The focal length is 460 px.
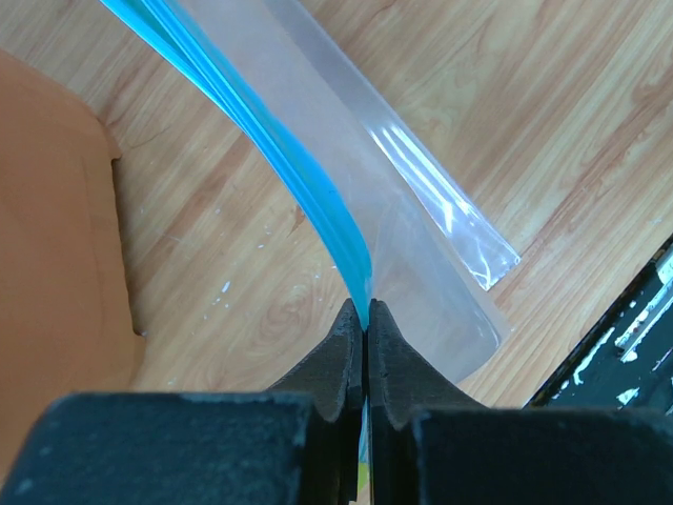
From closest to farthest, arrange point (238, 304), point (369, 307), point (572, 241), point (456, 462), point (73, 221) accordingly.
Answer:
point (456, 462) → point (369, 307) → point (73, 221) → point (572, 241) → point (238, 304)

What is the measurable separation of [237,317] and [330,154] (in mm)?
132

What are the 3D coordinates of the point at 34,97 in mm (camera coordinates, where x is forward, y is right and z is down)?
(251, -159, -82)

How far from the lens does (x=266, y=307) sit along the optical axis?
32.5cm

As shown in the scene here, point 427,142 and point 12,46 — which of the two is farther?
point 12,46

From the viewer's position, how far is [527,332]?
29.8cm

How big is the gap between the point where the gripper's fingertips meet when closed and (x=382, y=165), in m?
0.171

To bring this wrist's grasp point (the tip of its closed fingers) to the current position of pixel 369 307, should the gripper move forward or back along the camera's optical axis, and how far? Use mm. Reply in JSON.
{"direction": "back", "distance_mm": 19}

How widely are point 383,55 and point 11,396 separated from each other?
286mm

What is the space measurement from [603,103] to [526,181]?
2.89 inches

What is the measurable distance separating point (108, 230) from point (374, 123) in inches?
7.39

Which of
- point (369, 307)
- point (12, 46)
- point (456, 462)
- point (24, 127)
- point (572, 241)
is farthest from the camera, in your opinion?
point (12, 46)

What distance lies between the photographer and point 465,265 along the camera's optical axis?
303 millimetres

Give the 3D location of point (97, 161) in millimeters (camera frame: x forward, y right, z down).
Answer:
(300, -151, -58)

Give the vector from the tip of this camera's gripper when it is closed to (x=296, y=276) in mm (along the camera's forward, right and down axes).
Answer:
(174, -38, -2)

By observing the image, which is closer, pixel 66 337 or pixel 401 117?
pixel 66 337

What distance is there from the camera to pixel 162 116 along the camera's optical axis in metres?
0.339

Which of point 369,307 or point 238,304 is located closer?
point 369,307

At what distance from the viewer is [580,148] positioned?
295 millimetres

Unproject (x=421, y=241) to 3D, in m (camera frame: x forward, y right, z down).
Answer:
(0.295, 0.056, -0.007)

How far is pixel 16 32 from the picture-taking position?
357 mm

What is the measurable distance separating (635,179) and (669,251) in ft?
0.178

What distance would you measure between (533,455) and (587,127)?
32.2 cm

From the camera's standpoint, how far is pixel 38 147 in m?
0.246

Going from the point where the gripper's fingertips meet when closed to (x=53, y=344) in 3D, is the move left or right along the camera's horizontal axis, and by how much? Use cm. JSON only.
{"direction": "left", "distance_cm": 14.9}

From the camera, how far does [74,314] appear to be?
0.830 feet

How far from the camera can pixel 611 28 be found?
29.3 cm
